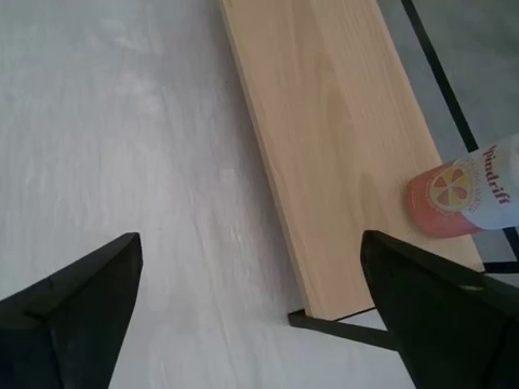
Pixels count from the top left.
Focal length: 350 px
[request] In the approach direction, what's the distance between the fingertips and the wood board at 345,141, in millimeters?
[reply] 247 mm.
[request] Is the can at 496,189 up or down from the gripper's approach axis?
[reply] Down.
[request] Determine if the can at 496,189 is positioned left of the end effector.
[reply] No.
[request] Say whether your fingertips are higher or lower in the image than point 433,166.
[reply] Lower.
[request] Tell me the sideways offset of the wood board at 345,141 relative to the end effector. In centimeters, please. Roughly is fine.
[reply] 11 cm right.
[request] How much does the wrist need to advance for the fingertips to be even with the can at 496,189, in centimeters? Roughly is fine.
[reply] 14 cm.
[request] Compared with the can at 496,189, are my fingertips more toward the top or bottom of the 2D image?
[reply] Bottom.
